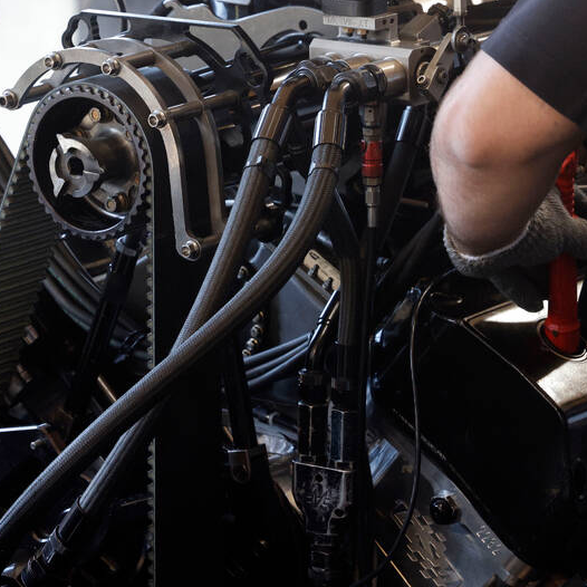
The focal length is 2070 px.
Physically, the red spark plug boot @ (564, 279) is about 16 cm in length.
